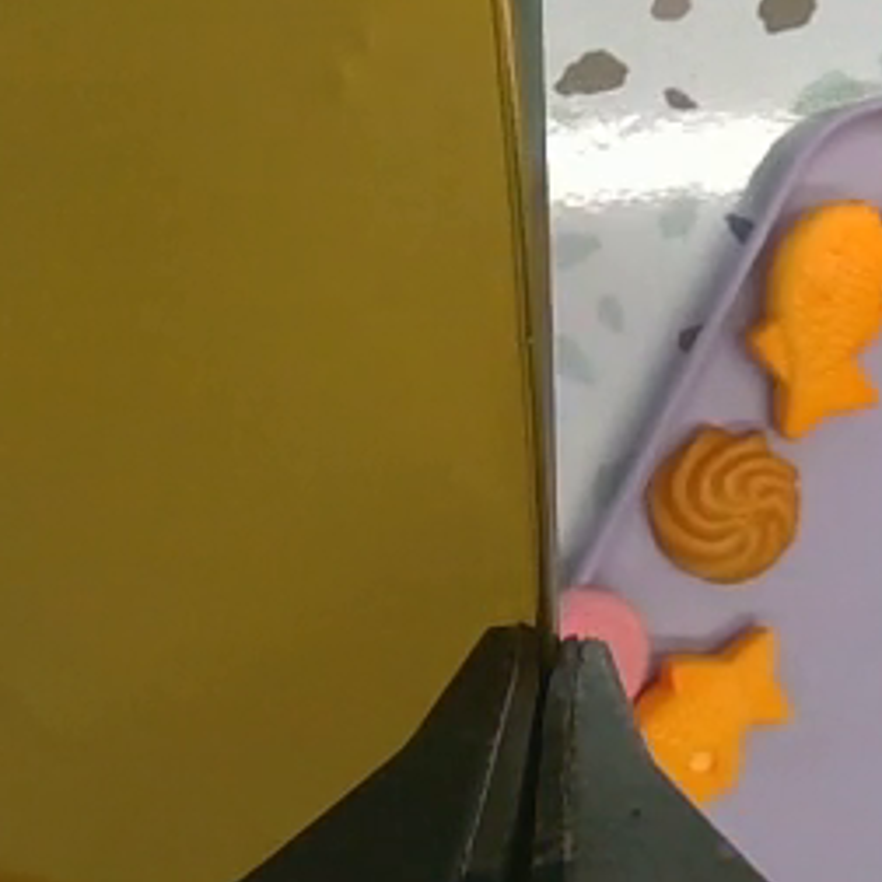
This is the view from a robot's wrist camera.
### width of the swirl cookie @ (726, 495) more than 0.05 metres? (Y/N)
N

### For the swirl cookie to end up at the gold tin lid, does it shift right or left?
Left

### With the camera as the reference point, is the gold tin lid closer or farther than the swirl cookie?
Closer

